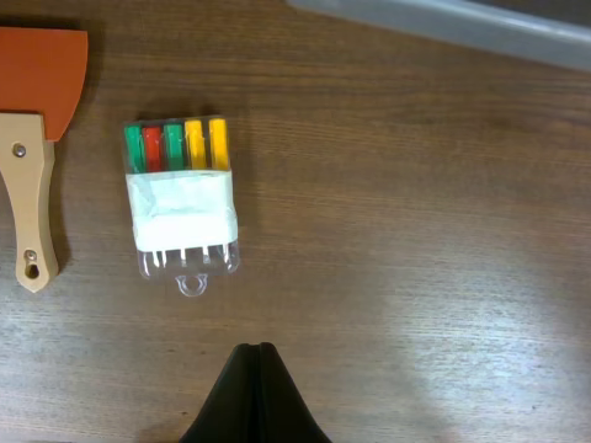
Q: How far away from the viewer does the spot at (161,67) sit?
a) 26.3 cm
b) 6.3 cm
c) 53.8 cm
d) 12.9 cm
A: a
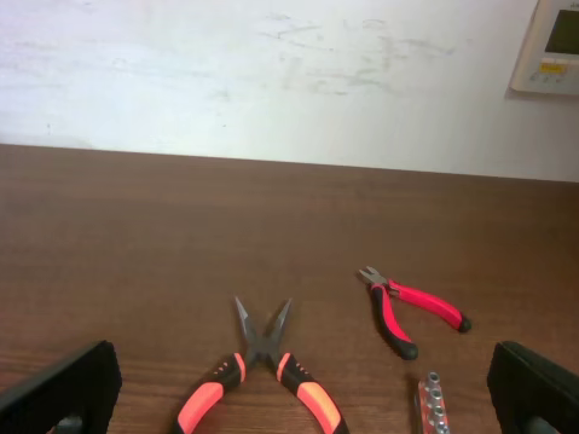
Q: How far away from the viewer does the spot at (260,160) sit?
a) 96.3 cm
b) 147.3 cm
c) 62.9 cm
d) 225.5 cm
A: c
